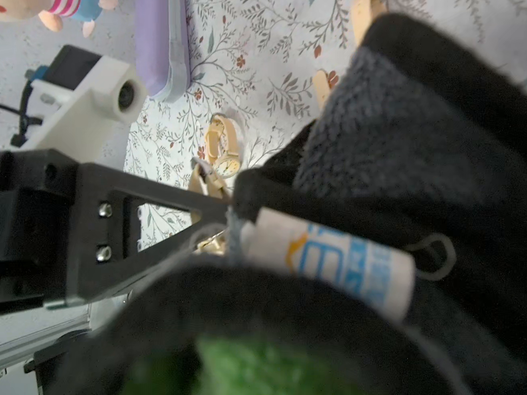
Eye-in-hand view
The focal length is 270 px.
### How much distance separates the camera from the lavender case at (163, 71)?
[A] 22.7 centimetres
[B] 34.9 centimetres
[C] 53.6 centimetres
[B] 34.9 centimetres

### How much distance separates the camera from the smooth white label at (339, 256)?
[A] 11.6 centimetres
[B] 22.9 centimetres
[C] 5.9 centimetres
[C] 5.9 centimetres

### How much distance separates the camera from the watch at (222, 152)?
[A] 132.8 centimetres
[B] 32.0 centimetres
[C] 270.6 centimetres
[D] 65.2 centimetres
[B] 32.0 centimetres

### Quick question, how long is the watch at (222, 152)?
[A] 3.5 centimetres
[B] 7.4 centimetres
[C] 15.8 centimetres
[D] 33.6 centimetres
[B] 7.4 centimetres

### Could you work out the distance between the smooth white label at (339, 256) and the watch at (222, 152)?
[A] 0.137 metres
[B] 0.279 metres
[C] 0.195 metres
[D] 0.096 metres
[B] 0.279 metres

